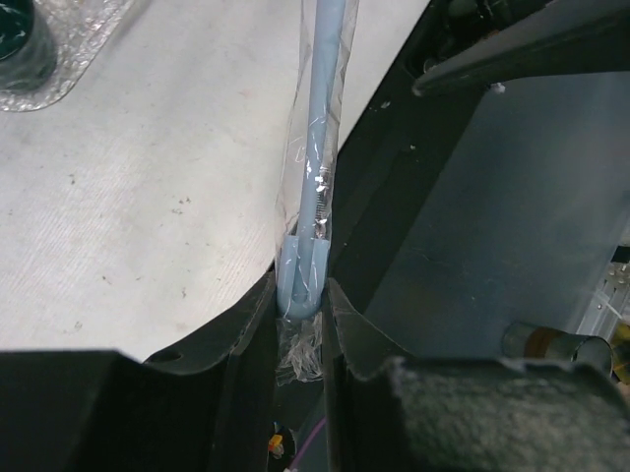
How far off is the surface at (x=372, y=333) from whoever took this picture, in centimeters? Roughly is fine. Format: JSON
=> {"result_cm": 9}
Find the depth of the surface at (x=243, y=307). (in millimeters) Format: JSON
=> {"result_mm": 108}
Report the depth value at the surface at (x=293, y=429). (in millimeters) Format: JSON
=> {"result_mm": 465}
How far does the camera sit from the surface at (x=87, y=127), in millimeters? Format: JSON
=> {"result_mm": 373}
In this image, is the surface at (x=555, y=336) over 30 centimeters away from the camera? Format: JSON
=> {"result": true}
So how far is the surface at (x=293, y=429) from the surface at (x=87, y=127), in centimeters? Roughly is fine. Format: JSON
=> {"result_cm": 40}
